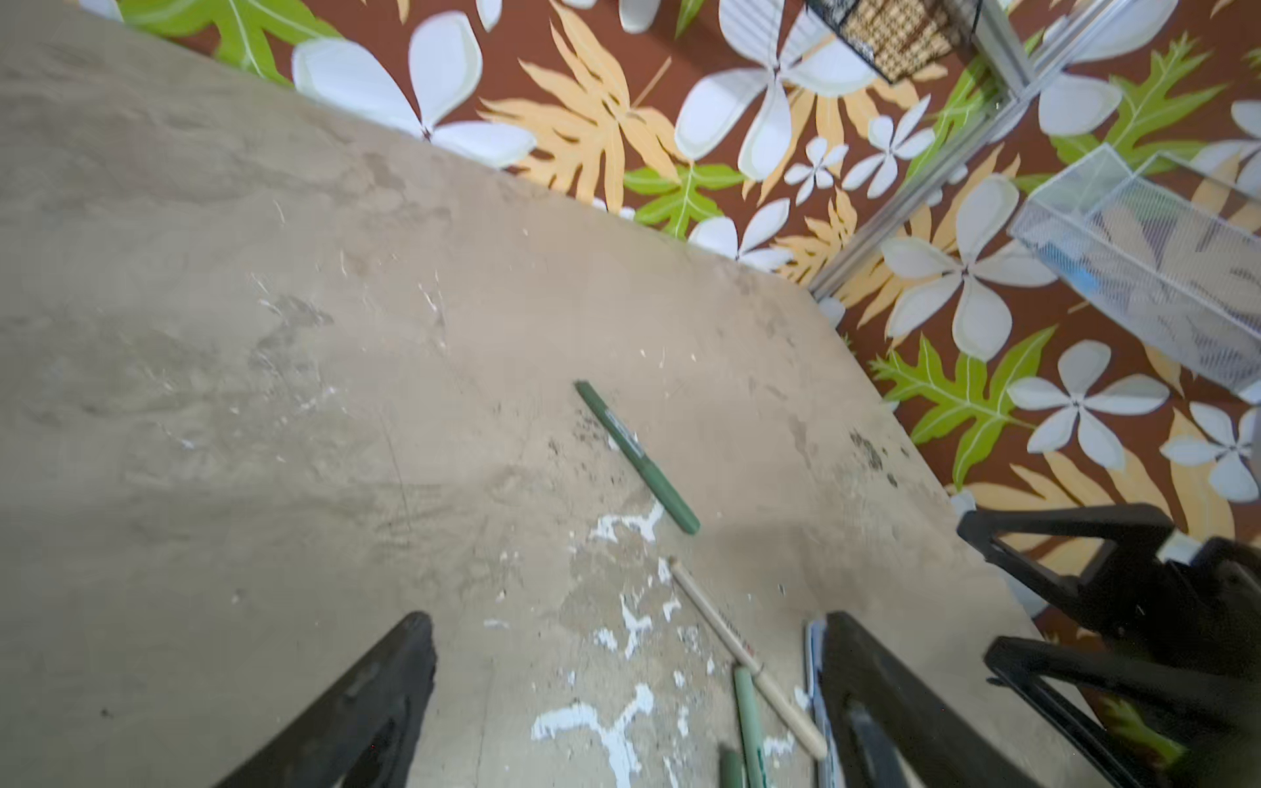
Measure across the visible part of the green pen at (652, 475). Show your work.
Physical size ≈ 14.0 cm
Edge pixels: (579, 380), (696, 532)
Size in the image = √((696 - 579)² + (532 - 380)²) = 192 px
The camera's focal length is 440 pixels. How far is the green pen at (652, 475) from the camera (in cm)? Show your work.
Depth = focal length · physical size / size in the image = 440 · 14.0 / 192 = 32.1 cm
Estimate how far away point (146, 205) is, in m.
0.257
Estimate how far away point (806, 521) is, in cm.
41.4
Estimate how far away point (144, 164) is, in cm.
27.1
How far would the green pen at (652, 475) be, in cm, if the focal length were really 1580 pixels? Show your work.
Depth = focal length · physical size / size in the image = 1580 · 14.0 / 192 = 115.2 cm
